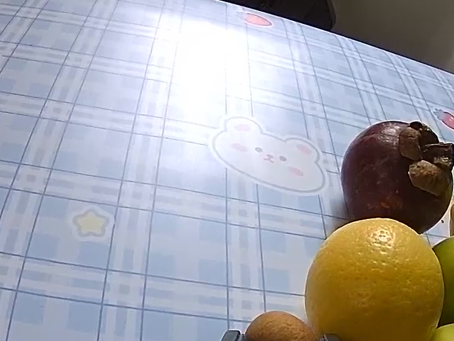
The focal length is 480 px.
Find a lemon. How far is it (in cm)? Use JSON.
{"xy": [376, 276], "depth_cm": 16.8}
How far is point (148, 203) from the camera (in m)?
0.216
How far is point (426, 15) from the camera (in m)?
1.163
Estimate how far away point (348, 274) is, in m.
0.171
